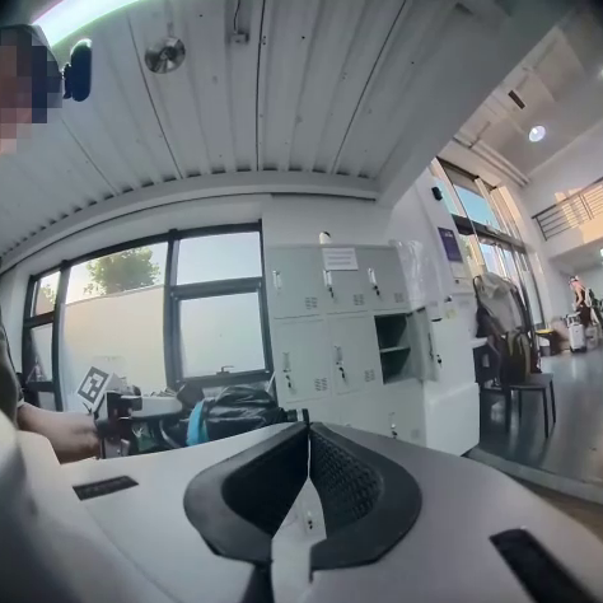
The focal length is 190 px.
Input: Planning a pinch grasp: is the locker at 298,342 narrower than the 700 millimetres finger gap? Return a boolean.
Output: True
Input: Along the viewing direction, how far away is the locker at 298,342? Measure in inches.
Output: 40.2 inches.
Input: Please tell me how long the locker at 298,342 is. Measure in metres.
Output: 0.431 metres.
